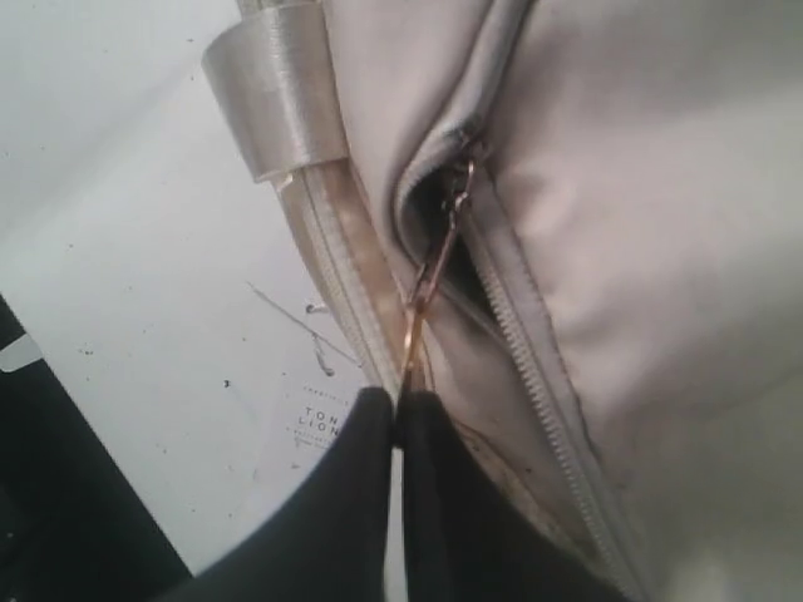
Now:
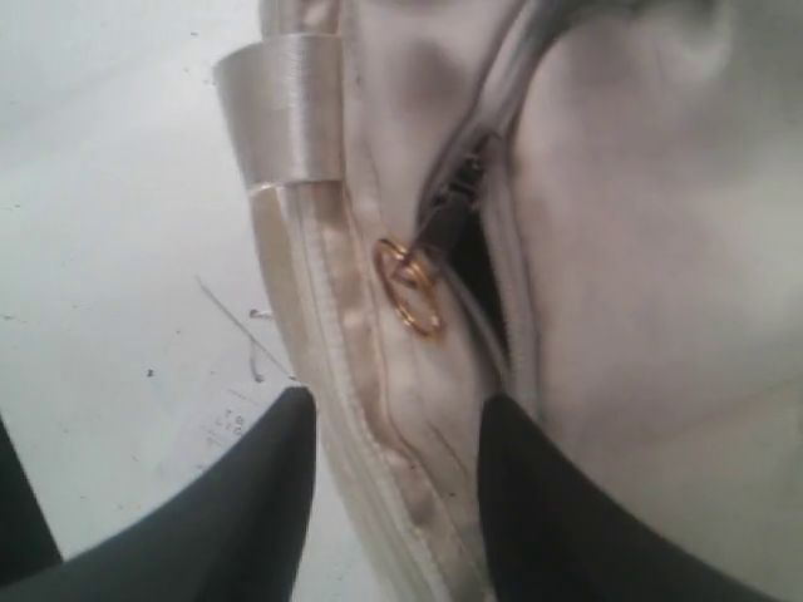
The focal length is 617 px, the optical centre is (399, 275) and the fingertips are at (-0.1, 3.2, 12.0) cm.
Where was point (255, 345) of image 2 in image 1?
[318, 339]
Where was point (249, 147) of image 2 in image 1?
[248, 136]
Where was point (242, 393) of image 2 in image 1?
[318, 389]
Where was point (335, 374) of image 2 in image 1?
[378, 363]
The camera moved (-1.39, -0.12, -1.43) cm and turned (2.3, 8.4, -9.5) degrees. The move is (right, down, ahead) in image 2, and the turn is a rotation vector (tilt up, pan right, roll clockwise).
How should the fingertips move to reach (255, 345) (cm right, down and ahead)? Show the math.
Same point in image 1: (318, 339)
Lens distortion: small
Corrected for the turn = (318, 339) rotated by (-2.3, -8.4, 9.5) degrees = (211, 344)
Shift in x = 211 - 255 = -44 px
Pixels from centre = 211 - 399 = -188 px
Depth = (focal length * move right - pixels from centre * move ahead) / shift = (617 * (-1.39) - (-188) * (-1.43)) / (-44) = (-857.63 - 268.84) / (-44) = -1126.47 / (-44) = 25.6 cm
Right of the camera = (x - centre x) * depth / focal length = (255 - 399) * 25.6 / 617 = -6.0 cm
Down from the camera = (y - centre y) * depth / focal length = (345 - 275) * 25.6 / 617 = 2.9 cm
Offset = (right, down, depth) - fingertips = (-6.0, 2.9, 25.6) - (-0.1, 3.2, 12.0) = (-5.9, -0.3, 13.6) cm
Between the fingers? no
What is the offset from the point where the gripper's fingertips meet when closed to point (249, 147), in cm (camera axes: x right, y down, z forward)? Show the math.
Same point in image 1: (248, 136)
Lens distortion: small
Corrected for the turn = (248, 136) rotated by (-2.3, -8.4, 9.5) degrees = (175, 125)
Shift in x = 175 - 249 = -74 px
Pixels from centre = 175 - 399 = -224 px
Depth = (focal length * move right - pixels from centre * move ahead) / shift = (617 * (-1.39) - (-224) * (-1.43)) / (-74) = (-857.63 - 320.32) / (-74) = -1177.95 / (-74) = 15.9 cm
Right of the camera = (x - centre x) * depth / focal length = (249 - 399) * 15.9 / 617 = -3.9 cm
Down from the camera = (y - centre y) * depth / focal length = (147 - 275) * 15.9 / 617 = -3.3 cm
Offset = (right, down, depth) - fingertips = (-3.9, -3.3, 15.9) - (-0.1, 3.2, 12.0) = (-3.8, -6.5, 3.9) cm
Between the fingers? no
